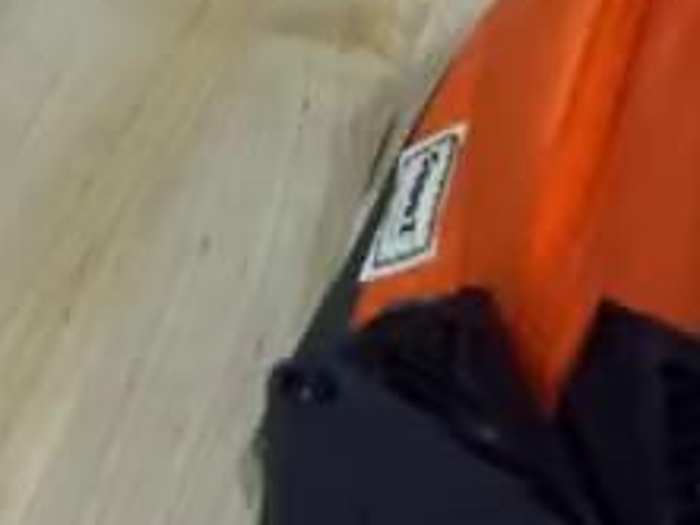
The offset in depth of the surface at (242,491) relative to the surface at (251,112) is -6.2 cm.
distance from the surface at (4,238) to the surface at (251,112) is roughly 7.8 cm
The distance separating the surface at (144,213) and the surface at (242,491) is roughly 8.0 cm.
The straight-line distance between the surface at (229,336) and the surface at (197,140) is 6.2 cm.
